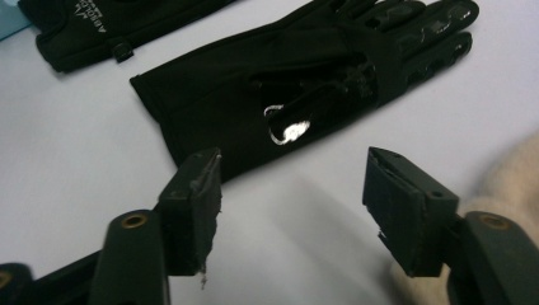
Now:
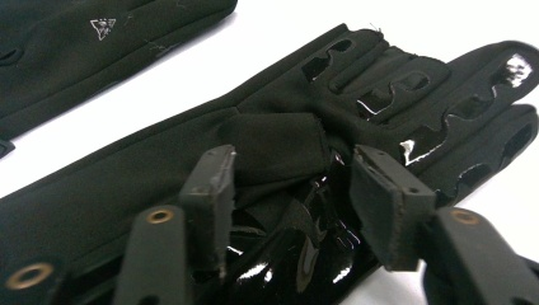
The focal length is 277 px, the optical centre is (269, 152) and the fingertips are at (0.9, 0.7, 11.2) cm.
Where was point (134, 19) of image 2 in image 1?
out of view
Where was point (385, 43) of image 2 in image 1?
out of view
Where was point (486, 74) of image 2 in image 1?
[445, 11]
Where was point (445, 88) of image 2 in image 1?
[422, 16]
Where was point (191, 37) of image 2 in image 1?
out of view
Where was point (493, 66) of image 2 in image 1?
[449, 8]
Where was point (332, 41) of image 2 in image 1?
out of view
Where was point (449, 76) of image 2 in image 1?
[424, 10]
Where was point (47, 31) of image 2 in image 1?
out of view
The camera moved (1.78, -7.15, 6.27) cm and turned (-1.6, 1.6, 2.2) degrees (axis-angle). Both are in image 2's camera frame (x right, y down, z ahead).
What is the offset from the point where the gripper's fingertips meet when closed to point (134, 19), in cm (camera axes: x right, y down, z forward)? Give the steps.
Match in image 1: out of view, so can't triangulate
Estimated depth ≈ 15.2 cm
Right of the camera = (x - centre x) · depth / focal length = (134 - 269) · 15.2 / 277 = -7.4 cm
Down from the camera = (y - centre y) · depth / focal length = (19 - 152) · 15.2 / 277 = -7.3 cm
From the fingertips = (right, down, depth) - fingertips = (-7.4, -7.3, 15.2) - (0.9, 0.7, 11.2) = (-8.3, -8.0, 4.0) cm
Between the fingers? no
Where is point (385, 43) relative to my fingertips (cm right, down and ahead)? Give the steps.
Match in image 1: out of view, so can't triangulate
Estimated depth ≈ 13.7 cm
Right of the camera = (x - centre x) · depth / focal length = (385 - 269) · 13.7 / 277 = 5.7 cm
Down from the camera = (y - centre y) · depth / focal length = (43 - 152) · 13.7 / 277 = -5.4 cm
From the fingertips = (right, down, depth) - fingertips = (5.7, -5.4, 13.7) - (0.9, 0.7, 11.2) = (4.8, -6.1, 2.5) cm
Between the fingers? no
